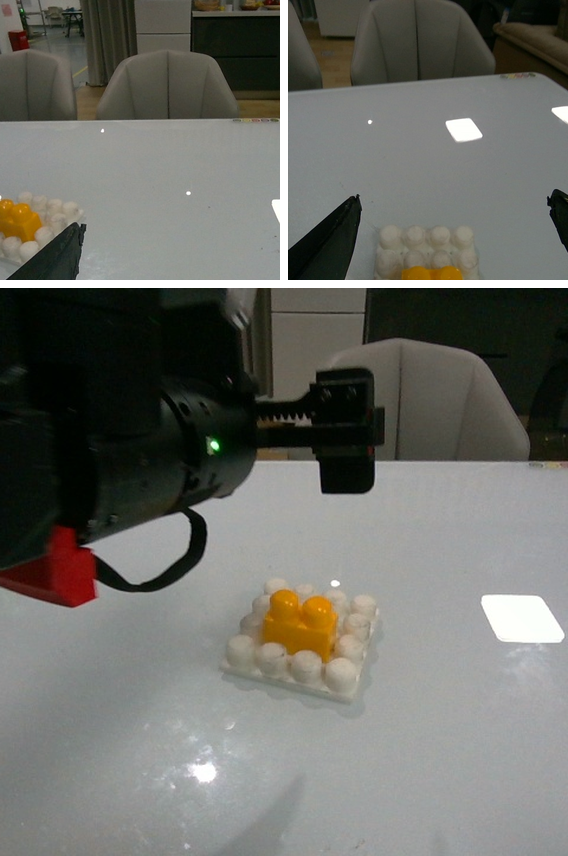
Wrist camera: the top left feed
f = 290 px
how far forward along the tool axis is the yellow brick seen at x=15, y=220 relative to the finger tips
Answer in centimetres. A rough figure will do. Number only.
24
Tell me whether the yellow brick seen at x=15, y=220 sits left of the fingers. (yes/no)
yes
